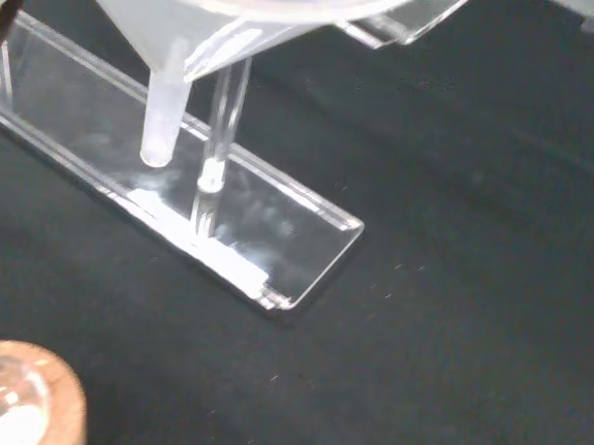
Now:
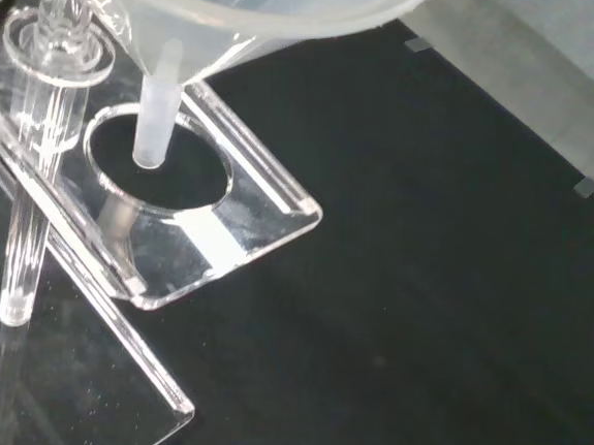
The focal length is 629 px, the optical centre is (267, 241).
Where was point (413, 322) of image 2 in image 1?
[493, 146]
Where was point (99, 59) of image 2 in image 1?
out of view
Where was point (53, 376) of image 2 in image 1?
[254, 218]
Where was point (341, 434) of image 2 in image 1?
[469, 226]
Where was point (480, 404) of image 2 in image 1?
[564, 192]
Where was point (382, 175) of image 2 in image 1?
[426, 47]
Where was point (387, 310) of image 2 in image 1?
[470, 141]
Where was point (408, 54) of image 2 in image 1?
out of view
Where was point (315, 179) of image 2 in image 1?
[376, 60]
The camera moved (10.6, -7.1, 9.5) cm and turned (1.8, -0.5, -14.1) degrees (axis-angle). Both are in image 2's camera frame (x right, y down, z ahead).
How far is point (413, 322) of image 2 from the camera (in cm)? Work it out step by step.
In image 1: (493, 146)
Lens distortion: small
Without the rotation = (493, 146) rotated by (-1.8, 0.5, 14.1) degrees = (512, 224)
Parallax in x = 512 − 413 = 99 px
Pixels from centre = 512 − 267 = 245 px
Depth = (focal length × move right − pixels from centre × move ahead) / parallax = (629 × 10.6 − 245 × 9.5) / 99 = (6667.4 − 2327.5) / 99 = 4339.9 / 99 = 43.8 cm
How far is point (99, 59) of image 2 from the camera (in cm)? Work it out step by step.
In image 1: out of view, so can't triangulate
Depth ≈ 21.1 cm
